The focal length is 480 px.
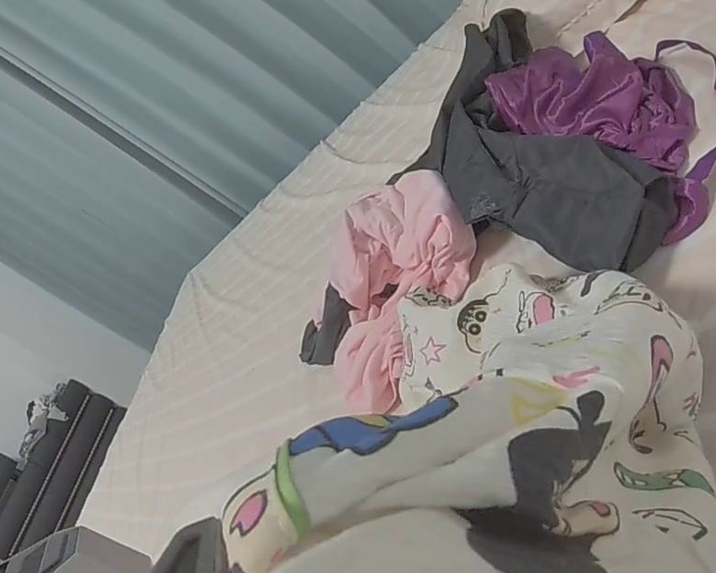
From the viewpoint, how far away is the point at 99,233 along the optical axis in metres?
2.25

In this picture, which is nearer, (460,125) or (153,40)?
(460,125)

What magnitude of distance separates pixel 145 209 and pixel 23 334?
4.487ft

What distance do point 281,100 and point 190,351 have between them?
0.96m

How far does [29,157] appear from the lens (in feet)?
6.22

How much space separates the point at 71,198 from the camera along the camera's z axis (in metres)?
2.08

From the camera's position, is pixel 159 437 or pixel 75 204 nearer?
pixel 159 437

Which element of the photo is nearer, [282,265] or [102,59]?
[282,265]

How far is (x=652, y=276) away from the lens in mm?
397

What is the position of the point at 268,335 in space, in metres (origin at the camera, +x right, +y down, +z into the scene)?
(-0.176, 0.100, 0.944)

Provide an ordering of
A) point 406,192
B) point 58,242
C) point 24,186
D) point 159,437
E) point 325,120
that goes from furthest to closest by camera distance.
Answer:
1. point 58,242
2. point 24,186
3. point 325,120
4. point 159,437
5. point 406,192

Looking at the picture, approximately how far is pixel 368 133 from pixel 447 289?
26.66 inches

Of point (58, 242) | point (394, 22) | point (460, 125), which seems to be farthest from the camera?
point (58, 242)

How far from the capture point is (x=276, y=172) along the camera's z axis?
6.203 feet

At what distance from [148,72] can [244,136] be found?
0.45 metres

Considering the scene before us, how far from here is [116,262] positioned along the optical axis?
2417 mm

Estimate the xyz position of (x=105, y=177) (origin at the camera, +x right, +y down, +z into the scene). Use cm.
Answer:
(-114.7, -51.0, 196.6)

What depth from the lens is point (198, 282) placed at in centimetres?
173.2

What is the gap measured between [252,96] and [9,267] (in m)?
2.19

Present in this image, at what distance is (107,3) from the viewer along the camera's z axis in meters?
1.38

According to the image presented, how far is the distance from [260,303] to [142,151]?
1.21 meters

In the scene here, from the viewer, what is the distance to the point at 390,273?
2.101 feet

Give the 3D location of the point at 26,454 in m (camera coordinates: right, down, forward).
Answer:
(-1.912, 1.036, 2.292)
